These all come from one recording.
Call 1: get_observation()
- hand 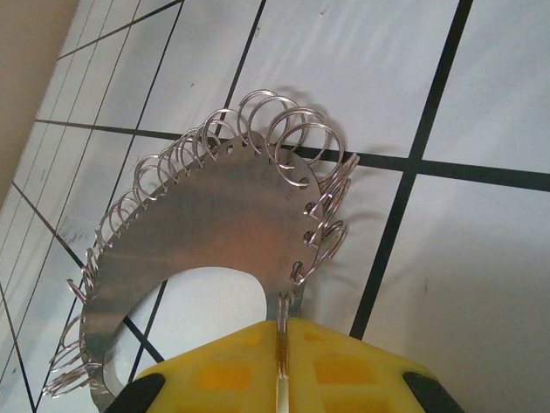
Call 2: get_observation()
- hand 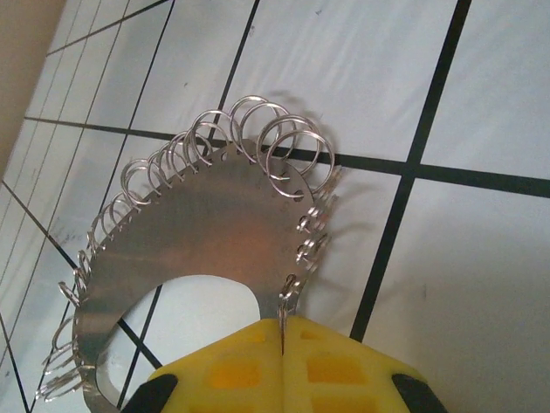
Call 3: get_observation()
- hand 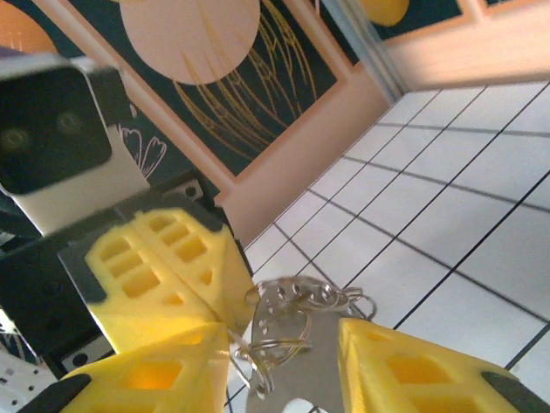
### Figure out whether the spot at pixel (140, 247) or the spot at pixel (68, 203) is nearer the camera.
the spot at pixel (140, 247)

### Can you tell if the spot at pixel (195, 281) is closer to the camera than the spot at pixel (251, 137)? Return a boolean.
true

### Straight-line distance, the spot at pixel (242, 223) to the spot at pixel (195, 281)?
roughly 66.1 centimeters

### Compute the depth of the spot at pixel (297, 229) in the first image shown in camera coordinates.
roughly 11.3 centimeters

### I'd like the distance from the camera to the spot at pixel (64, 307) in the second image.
roughly 23.2 centimeters

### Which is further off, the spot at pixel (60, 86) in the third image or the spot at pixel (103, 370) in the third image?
the spot at pixel (60, 86) in the third image

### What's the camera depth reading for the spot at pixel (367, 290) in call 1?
roughly 9.3 centimeters

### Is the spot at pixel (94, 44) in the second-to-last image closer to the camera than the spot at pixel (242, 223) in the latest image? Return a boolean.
true

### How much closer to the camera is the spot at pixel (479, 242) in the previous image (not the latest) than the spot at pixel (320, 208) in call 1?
3.1 centimeters

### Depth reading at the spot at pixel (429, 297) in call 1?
roughly 8.2 centimeters

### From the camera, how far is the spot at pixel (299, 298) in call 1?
roughly 10.7 centimeters

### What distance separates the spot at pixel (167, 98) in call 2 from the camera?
roughly 20.5 centimeters

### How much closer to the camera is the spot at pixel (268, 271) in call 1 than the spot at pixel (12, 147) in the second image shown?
42.0 centimeters

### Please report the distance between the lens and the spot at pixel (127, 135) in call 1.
roughly 24.5 centimeters

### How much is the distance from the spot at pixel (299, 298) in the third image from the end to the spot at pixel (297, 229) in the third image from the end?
roughly 2.2 centimeters

